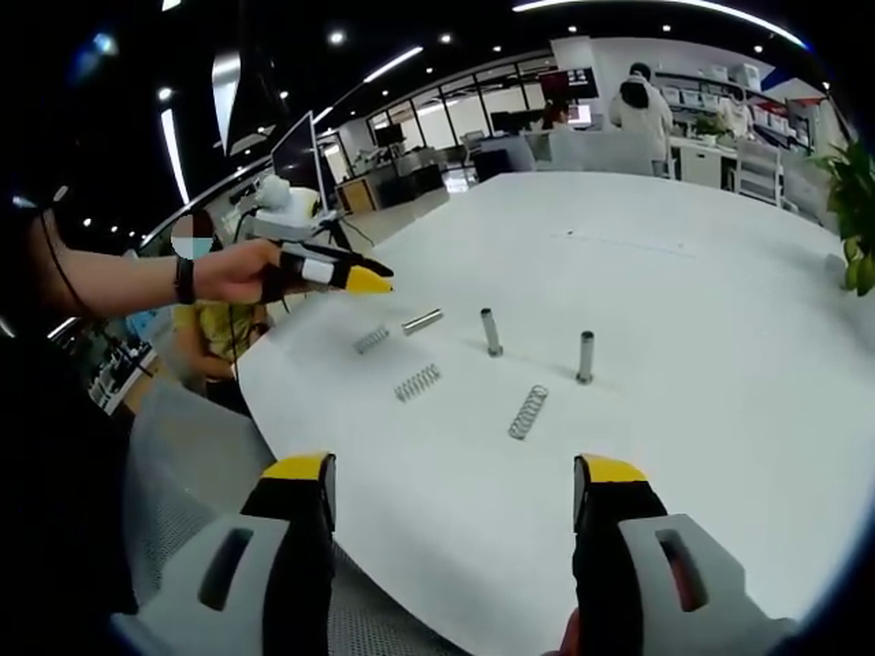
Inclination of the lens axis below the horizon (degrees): 36 degrees
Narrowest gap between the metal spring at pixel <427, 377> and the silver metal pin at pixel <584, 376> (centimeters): 15 centimeters
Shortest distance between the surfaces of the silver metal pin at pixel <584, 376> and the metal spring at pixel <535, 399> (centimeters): 3 centimeters
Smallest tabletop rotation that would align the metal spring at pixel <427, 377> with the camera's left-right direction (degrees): 31 degrees
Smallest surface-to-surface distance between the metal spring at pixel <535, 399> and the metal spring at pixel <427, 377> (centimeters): 10 centimeters
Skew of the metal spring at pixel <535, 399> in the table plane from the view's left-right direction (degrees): 53 degrees
